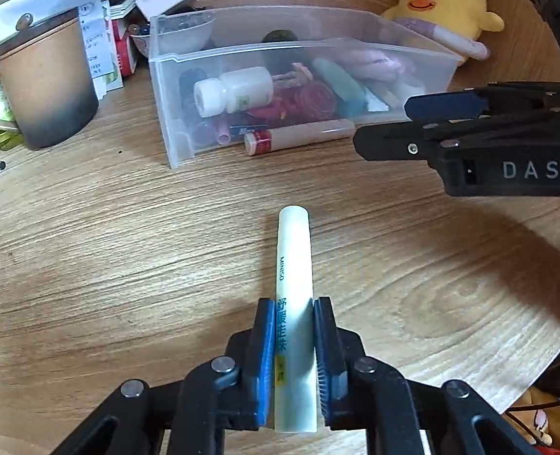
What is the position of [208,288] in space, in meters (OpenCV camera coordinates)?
(-0.034, 0.028, 0.136)

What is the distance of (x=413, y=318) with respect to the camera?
0.422 ft

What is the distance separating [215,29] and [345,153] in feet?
0.642

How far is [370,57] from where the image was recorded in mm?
178

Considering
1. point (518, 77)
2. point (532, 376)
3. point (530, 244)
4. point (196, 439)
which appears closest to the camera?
point (196, 439)

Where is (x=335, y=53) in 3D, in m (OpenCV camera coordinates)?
(0.034, -0.112, 0.168)

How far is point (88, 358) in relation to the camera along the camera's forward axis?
4.24 inches

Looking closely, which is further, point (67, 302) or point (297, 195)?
point (297, 195)

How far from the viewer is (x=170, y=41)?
10.00 inches

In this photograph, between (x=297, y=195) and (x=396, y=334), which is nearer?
(x=396, y=334)

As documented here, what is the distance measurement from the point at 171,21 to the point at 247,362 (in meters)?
0.303

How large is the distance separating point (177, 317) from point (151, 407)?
6.5cm

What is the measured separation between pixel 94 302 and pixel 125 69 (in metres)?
0.264

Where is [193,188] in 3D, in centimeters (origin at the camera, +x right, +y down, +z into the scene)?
(-5.3, -2.4, 17.8)

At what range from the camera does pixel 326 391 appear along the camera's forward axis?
2.73 inches

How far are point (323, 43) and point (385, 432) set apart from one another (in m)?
0.193

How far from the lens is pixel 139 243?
15.0 cm

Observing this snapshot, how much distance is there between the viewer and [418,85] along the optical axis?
214 mm

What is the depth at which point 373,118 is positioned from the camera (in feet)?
0.754

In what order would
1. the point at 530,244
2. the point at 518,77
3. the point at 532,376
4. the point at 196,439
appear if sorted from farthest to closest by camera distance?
the point at 518,77 > the point at 530,244 > the point at 532,376 > the point at 196,439

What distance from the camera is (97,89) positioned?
0.260 metres

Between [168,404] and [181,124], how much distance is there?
6.08 inches

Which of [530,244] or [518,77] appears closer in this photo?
[530,244]
